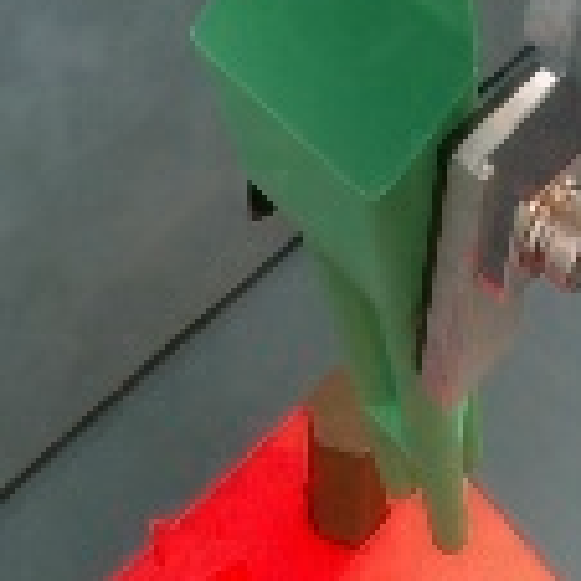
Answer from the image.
what is distance of the surface at column 537, row 223 to the camera
Use mm. Answer in JSON. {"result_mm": 108}
what is distance of the surface at column 419, row 393 to the camera
Use mm. Answer in JSON. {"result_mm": 155}
what is distance of the surface at column 64, row 228 to the camera
Use mm. Answer in JSON. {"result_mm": 413}
